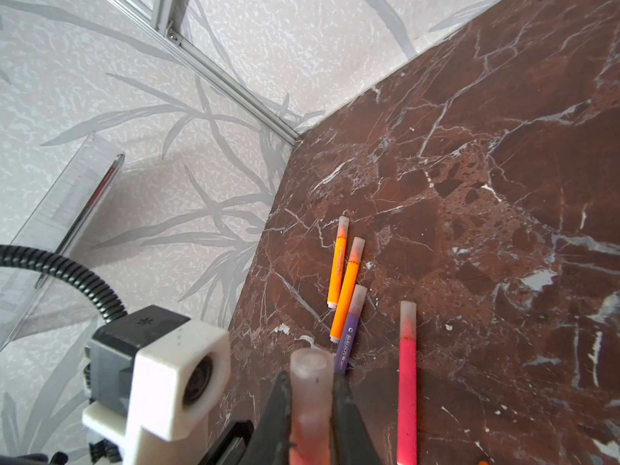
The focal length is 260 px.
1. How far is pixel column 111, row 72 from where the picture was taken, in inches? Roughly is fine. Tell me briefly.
Looks like 22 in.
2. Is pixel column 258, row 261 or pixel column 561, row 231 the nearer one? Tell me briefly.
Pixel column 561, row 231, I think.
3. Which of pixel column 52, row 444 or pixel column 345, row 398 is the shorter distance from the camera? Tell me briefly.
That's pixel column 345, row 398.
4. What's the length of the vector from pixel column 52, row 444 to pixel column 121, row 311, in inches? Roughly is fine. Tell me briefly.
Estimated: 23 in.
